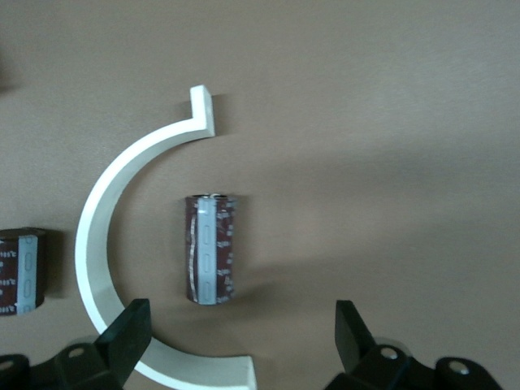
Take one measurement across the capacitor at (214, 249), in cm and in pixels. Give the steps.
Actual span ≈ 2.6 cm
Edge pixels: (185, 249), (231, 249)
Apparent span = 231 - 185 = 46 px
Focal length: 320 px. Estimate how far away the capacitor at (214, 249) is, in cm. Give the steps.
Depth = focal length * actual span / apparent span = 320 * 2.6 / 46 = 18.1 cm
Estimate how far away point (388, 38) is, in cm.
19.4
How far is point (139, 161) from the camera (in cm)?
18.6
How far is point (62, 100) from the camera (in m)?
0.20
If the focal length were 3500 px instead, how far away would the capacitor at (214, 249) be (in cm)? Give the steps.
Depth = focal length * actual span / apparent span = 3500 * 2.6 / 46 = 197.8 cm
